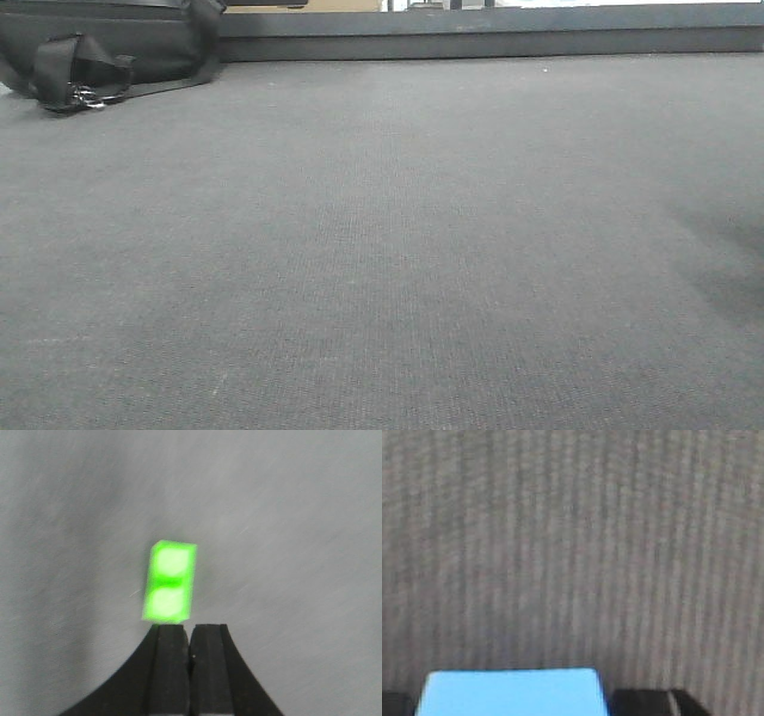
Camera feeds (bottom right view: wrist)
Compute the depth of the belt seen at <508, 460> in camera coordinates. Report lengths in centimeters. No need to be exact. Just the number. 10
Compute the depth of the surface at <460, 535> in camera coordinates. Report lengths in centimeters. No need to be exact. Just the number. 10
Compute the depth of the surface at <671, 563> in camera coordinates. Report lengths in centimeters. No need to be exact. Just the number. 11
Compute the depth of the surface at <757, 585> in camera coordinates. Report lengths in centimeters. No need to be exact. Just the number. 11
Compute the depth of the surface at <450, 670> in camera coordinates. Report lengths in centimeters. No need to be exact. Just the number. 11
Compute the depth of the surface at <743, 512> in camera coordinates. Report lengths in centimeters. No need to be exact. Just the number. 11
